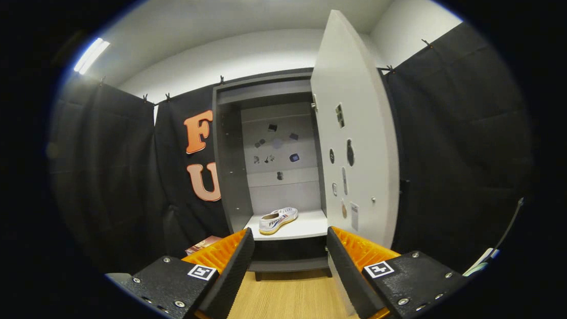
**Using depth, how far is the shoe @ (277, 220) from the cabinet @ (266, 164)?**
roughly 31.6 centimetres

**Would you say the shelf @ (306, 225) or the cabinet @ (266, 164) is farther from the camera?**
the cabinet

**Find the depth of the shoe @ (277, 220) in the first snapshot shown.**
roughly 58.9 centimetres

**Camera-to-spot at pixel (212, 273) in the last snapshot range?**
roughly 6.4 centimetres

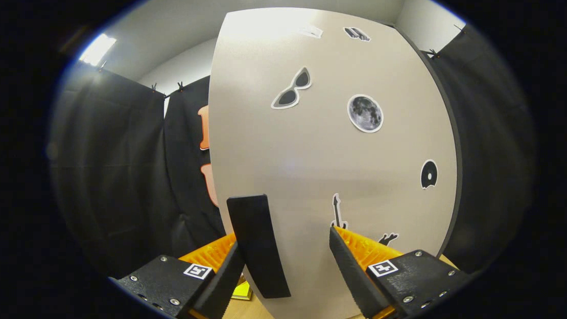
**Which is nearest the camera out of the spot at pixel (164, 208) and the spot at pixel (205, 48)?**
the spot at pixel (164, 208)

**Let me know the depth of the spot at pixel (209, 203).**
roughly 81.7 centimetres

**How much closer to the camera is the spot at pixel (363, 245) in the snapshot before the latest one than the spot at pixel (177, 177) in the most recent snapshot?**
73.4 centimetres

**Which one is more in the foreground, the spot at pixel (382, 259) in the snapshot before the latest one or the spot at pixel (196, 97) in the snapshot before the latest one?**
the spot at pixel (382, 259) in the snapshot before the latest one

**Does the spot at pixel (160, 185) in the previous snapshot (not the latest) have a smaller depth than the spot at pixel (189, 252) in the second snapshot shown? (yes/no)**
no

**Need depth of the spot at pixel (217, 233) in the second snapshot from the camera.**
roughly 83.1 centimetres

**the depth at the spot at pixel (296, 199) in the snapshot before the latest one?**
roughly 78.2 centimetres

